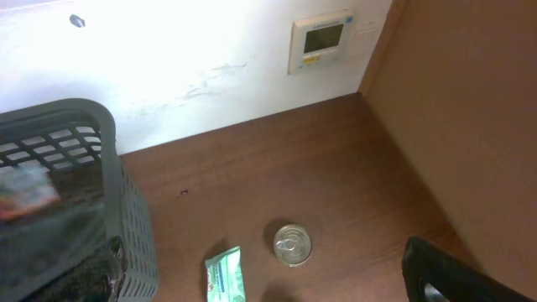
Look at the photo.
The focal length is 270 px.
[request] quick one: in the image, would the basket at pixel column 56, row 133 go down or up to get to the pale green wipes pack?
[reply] down
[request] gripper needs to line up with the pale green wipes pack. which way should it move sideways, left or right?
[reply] left
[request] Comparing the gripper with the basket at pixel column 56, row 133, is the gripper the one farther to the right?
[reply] yes
